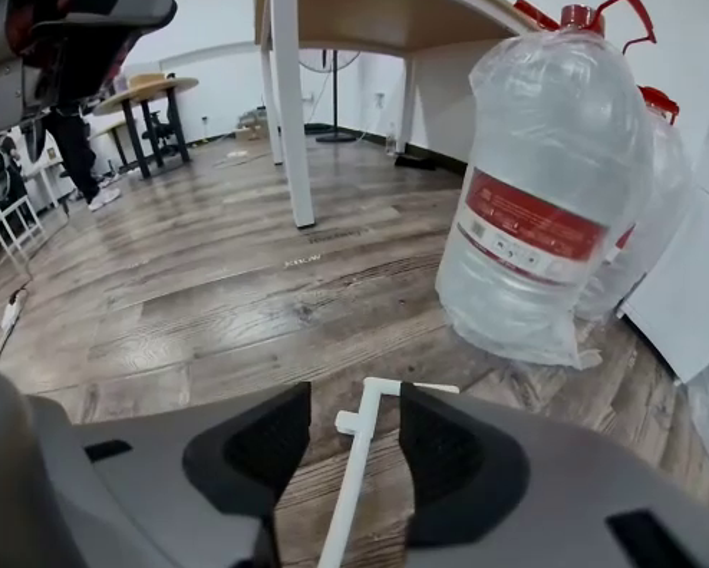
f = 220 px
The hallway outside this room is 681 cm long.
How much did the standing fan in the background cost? Can't tell from the photo.
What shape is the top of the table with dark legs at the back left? Round.
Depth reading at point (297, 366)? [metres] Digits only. 0.306
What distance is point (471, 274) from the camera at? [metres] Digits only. 0.304
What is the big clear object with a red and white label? A large plastic bottle.
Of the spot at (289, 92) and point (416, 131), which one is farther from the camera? point (416, 131)
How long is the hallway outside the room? The hallway is 681 cm long.
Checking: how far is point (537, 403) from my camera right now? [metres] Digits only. 0.249
